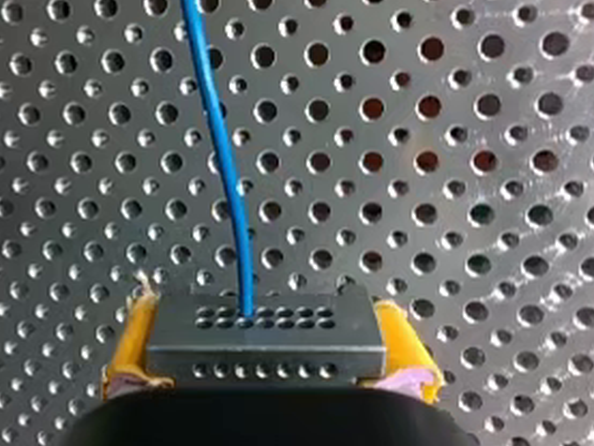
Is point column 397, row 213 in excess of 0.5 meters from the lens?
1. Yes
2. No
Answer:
2
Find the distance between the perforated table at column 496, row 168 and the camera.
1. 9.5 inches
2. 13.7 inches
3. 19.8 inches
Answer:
1
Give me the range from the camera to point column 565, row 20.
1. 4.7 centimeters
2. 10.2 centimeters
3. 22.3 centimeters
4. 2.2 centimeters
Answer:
3
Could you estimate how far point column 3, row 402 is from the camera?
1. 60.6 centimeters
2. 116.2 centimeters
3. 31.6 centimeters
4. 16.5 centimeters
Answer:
3
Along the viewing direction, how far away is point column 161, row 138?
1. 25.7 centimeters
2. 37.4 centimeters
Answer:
1
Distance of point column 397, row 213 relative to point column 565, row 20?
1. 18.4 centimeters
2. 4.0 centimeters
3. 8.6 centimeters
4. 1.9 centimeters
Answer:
3
